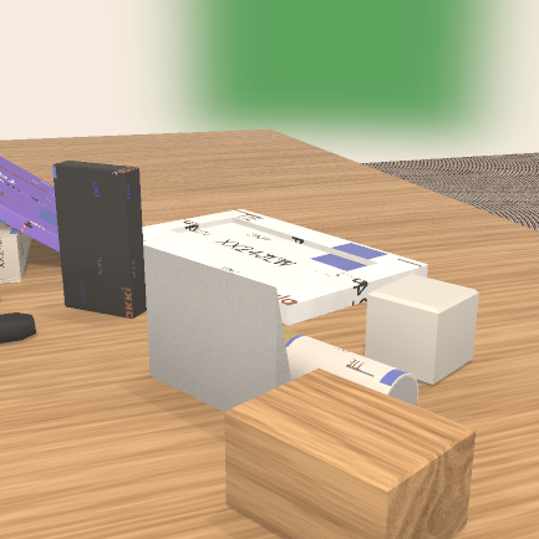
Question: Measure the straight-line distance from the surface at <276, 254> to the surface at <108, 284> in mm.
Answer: around 110 millimeters

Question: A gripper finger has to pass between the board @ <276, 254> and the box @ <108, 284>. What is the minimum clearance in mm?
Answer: around 40 millimeters

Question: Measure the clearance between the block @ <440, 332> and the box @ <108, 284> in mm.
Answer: around 112 millimeters

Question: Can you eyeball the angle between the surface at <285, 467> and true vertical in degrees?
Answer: around 0 deg

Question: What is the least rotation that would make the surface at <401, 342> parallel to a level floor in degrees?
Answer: around 90 deg

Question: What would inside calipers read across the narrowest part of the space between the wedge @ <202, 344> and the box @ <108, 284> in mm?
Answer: around 57 millimeters

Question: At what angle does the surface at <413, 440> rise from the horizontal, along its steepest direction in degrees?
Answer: around 0 deg

